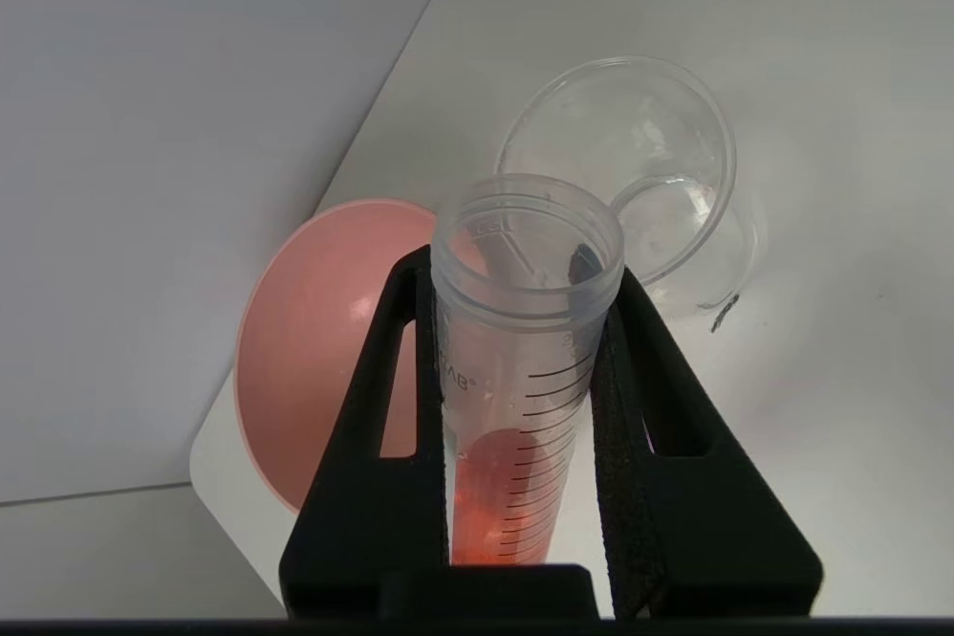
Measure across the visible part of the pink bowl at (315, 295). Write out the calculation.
True size: about 13.7 cm
Opposite edges: (250, 454), (372, 200)
Apparent size = sqrt((372 - 250)^2 + (454 - 200)^2) = 282 px
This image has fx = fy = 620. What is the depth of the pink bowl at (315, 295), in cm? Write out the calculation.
Depth = focal length * true size / apparent size = 620 * 13.7 / 282 = 30.1 cm
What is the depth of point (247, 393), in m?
0.31
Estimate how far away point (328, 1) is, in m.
0.34
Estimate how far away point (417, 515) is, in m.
0.07
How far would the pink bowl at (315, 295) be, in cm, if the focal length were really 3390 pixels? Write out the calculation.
Depth = focal length * true size / apparent size = 3390 * 13.7 / 282 = 164.7 cm
